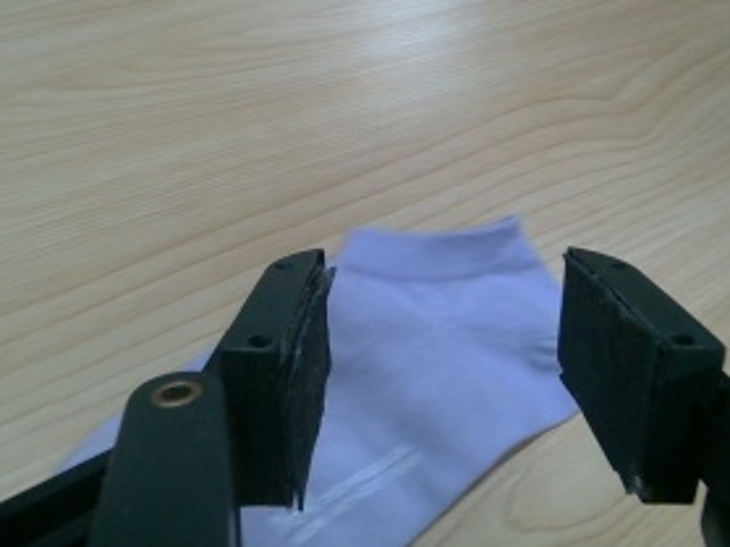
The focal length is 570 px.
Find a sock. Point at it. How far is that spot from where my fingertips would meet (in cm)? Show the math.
Where the fingertips would meet: at (435, 299), depth ≈ 11.4 cm
Sock: at (446, 391), depth ≈ 17.1 cm
Forward = object depth − fingertip depth = 17.1 − 11.4 = 5.7 cm
Right of the fingertips ≈ 0.8 cm
Down from the fingertips ≈ 3.1 cm
Total distance = √(forward² + right² + down²) = √(5.7² + 0.8² + 3.1²) = 6.5 cm
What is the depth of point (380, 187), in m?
0.223
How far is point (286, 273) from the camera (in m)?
0.093
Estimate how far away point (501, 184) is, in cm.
22.8
